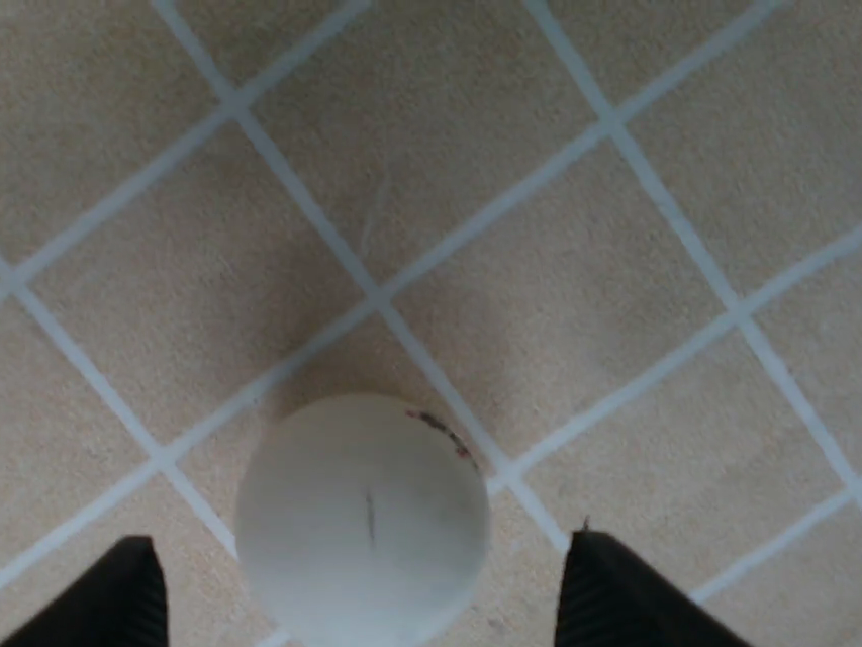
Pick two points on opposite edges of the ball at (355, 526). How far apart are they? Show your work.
Physical span ≈ 3.7 cm
Endpoints: (235, 526), (489, 526)
Span in the image = 489 − 235 = 254 px
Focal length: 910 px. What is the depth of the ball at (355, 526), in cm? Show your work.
Depth = focal length × physical span / span in the image = 910 × 3.7 / 254 = 13.3 cm
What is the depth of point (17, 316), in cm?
15.6
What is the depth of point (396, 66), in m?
0.149
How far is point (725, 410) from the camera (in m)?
0.161
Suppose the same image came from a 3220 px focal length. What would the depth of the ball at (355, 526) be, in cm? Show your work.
Depth = focal length × physical span / span in the image = 3220 × 3.7 / 254 = 46.9 cm
